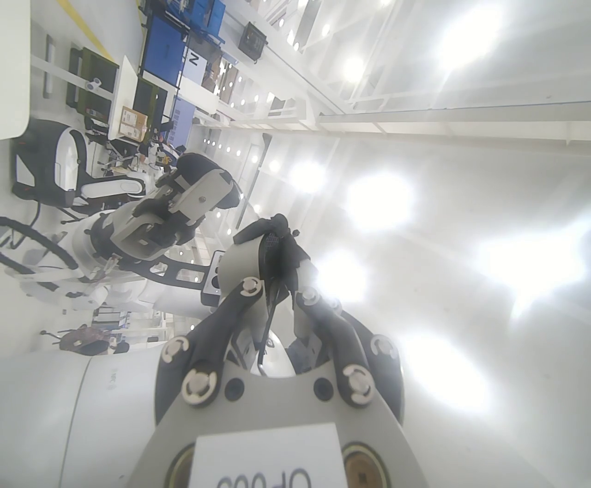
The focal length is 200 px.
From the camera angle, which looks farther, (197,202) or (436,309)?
(436,309)

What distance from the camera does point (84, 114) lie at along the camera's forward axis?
6.971 feet

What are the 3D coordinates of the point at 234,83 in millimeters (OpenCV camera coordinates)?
(-1521, -4814, 6263)

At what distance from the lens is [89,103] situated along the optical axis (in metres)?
2.07

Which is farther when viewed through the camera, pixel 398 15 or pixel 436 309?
pixel 398 15

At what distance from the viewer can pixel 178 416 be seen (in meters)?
0.06

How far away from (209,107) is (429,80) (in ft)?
17.25

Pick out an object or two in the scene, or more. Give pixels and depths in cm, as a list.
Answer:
- strap [273, 300]: 11.8 cm

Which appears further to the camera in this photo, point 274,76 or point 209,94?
point 209,94

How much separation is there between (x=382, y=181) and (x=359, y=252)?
4.261ft

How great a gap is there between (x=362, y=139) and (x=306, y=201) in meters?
1.72

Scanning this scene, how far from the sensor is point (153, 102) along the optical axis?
2442mm

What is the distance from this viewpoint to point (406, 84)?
134.74 inches

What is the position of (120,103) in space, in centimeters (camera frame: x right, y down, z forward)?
(-125.3, -106.3, 157.7)

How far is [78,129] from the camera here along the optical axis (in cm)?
245.1

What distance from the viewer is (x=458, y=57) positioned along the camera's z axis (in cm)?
283.4

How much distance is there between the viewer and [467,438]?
2.31 meters

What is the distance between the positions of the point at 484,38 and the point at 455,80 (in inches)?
17.98
